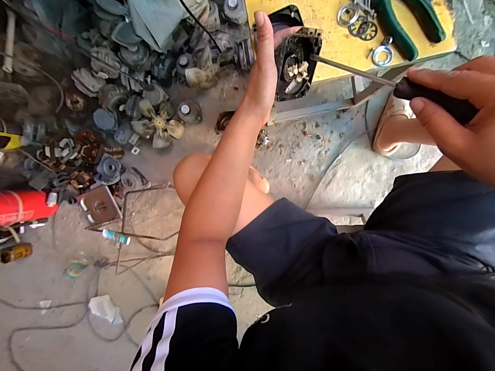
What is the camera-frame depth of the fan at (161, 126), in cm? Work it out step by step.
Edge pixels: (138, 103), (180, 138)
Physical size parallel to the image plane ≈ 20.9 cm
Size in pixels = √((180 − 138)² + (138 − 103)²) = 55 px
Focal length ≈ 220 px
Distance = focal length × physical size / size in pixels = 220 × 20.9 / 55 = 83.6 cm
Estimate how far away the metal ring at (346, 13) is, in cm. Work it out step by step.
Edge pixels: (347, 3), (347, 27)
Physical size parallel to the image plane ≈ 4.0 cm
Size in pixels = 27 − 3 = 24 px
Distance = focal length × physical size / size in pixels = 220 × 4.0 / 24 = 36.7 cm
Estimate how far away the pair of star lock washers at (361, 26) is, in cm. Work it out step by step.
Edge pixels: (356, 20), (373, 38)
Physical size parallel to the image plane ≈ 4.4 cm
Size in pixels = √((373 − 356)² + (38 − 20)²) = 25 px
Distance = focal length × physical size / size in pixels = 220 × 4.4 / 25 = 38.7 cm
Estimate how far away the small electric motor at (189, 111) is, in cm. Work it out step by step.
Edge pixels: (177, 111), (202, 111)
Physical size parallel to the image plane ≈ 9.7 cm
Size in pixels = 202 − 177 = 25 px
Distance = focal length × physical size / size in pixels = 220 × 9.7 / 25 = 85.4 cm
